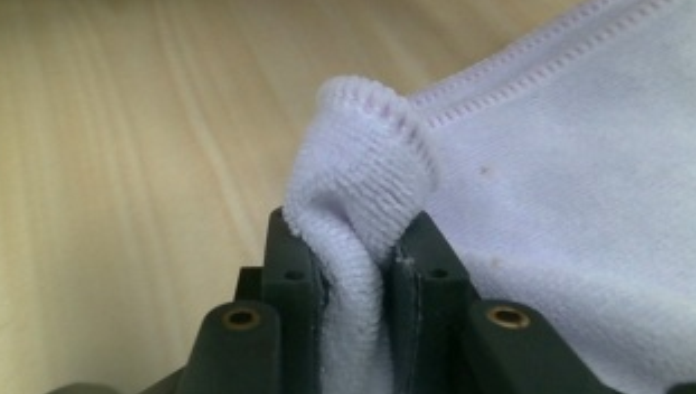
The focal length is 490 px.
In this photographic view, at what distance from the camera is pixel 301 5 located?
0.566ft

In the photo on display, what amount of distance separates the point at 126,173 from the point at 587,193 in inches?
4.68

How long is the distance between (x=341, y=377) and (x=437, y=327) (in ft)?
0.063

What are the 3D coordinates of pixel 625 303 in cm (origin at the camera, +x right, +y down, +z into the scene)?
(5.0, 1.9, 9.2)

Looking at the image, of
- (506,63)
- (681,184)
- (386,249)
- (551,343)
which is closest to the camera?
(551,343)

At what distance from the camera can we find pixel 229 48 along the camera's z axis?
0.162m

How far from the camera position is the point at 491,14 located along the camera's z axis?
16.8 cm

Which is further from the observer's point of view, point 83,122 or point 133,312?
point 83,122

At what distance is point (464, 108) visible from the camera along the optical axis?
0.131 meters

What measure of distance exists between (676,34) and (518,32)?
46 mm

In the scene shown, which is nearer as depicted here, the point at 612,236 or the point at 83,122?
the point at 612,236

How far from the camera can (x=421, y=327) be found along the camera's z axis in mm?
75

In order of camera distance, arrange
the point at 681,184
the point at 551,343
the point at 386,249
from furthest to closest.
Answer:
the point at 681,184 > the point at 386,249 > the point at 551,343

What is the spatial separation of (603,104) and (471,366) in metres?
0.087

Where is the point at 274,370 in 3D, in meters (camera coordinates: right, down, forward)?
(-0.009, 0.021, 0.058)

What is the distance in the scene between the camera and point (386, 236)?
8.9cm

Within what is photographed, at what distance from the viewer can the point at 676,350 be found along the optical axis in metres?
0.089

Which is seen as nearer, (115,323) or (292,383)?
(292,383)

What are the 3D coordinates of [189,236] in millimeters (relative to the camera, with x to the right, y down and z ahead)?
(-42, 10, 125)

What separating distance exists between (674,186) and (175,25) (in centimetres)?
15.4

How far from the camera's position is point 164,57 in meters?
0.161

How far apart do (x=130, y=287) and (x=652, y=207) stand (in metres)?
0.120

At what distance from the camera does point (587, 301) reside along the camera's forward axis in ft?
0.306
